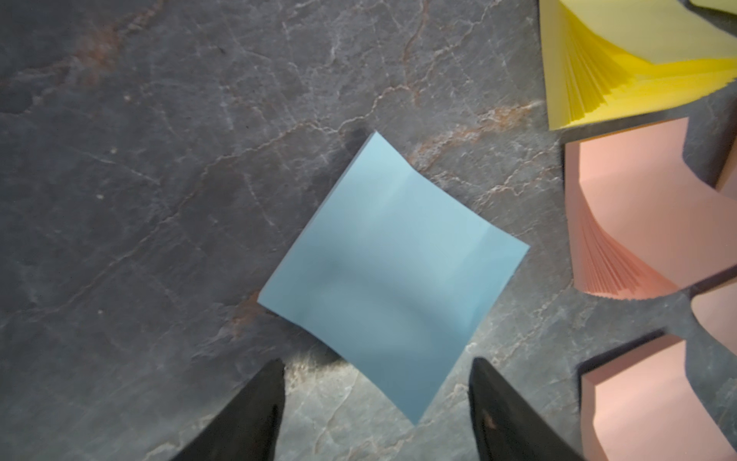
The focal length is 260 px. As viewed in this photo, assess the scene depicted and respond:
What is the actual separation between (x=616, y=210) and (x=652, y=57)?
6.3 cm

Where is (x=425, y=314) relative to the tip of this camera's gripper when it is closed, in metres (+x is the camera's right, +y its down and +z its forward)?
(0.026, -0.012, 0.028)

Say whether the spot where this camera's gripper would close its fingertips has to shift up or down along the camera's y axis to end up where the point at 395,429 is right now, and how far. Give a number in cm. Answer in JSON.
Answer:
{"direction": "down", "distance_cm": 4.2}

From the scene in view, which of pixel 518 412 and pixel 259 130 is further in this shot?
pixel 259 130

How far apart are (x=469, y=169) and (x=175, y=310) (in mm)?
138

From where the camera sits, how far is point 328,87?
0.351ft

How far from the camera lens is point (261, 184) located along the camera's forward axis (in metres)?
0.104

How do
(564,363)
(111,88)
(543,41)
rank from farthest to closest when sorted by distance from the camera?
(564,363), (543,41), (111,88)

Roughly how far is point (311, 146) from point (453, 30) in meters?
0.082

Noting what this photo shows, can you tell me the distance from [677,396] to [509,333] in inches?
4.90

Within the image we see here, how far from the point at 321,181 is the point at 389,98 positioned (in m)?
0.046

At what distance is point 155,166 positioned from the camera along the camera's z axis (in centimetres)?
9.5

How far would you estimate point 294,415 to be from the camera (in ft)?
0.375

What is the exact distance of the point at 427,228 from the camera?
12.0cm

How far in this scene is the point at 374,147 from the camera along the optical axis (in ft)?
0.366

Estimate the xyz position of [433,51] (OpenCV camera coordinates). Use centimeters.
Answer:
(2.8, -7.4, 11.6)

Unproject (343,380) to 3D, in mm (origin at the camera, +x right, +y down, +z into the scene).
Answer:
(-13, 66, 118)

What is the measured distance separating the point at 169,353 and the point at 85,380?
0.028m

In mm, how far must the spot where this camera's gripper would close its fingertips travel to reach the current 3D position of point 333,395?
36

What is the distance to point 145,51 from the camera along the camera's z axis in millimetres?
92

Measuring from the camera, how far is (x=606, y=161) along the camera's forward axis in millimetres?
131

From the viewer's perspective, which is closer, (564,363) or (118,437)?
(118,437)

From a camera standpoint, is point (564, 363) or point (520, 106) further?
point (564, 363)

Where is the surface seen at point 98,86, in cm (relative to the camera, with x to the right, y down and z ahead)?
(-9.5, -4.6, 8.9)

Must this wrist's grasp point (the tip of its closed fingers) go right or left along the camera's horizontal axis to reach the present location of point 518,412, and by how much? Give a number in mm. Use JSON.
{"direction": "right", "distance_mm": 39}

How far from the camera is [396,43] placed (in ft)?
0.368

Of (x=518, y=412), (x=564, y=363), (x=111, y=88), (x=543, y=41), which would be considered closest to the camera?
(x=518, y=412)
